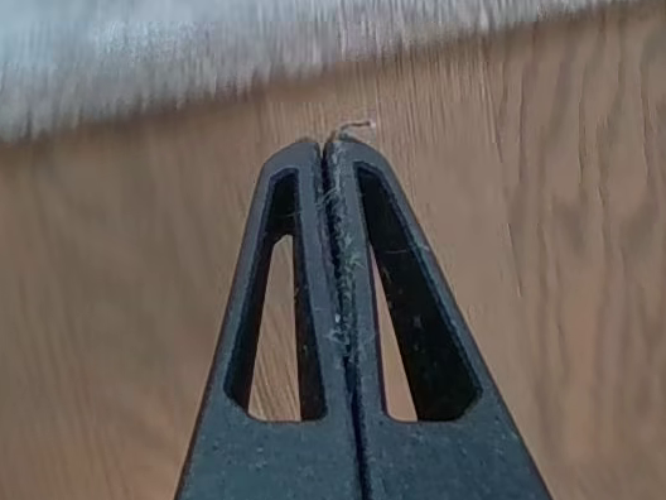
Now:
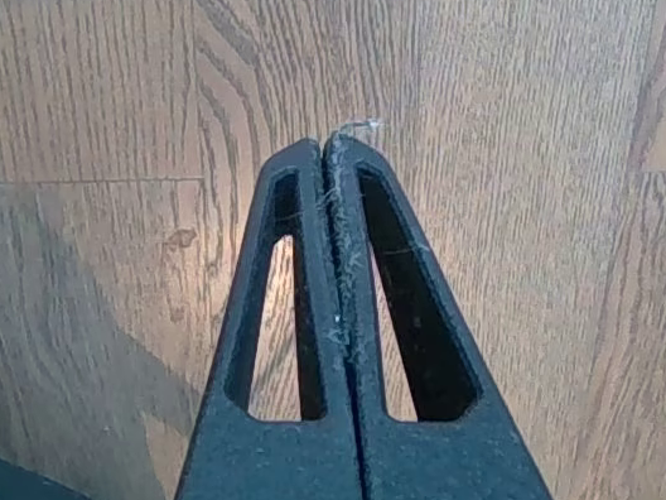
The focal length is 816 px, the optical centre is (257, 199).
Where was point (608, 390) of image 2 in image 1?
out of view
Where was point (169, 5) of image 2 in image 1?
[83, 423]
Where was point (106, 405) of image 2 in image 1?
out of view
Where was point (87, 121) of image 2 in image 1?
out of view
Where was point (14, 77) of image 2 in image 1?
out of view
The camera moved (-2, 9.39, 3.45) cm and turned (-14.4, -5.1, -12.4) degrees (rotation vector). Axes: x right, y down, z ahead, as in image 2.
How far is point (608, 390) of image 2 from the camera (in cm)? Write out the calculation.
In image 1: out of view, so can't triangulate
Depth by eye ≈ 52.9 cm
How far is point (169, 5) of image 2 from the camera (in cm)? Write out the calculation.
In image 1: (83, 423)
Lens distortion: small
With the camera's turn undone = (83, 423) rotated by (14.4, 5.1, 12.4) degrees = (141, 180)
Disparity in y = 180 - 5 = 175 px
Pixels from centre = 180 - 199 = -19 px
Depth = (focal length * move down - pixels from centre * move ahead) / disparity = (816 * 9.39 - (-19) * 3.45) / 175 = (7662.24 - (-65.55)) / 175 = 7727.79 / 175 = 44.2 cm
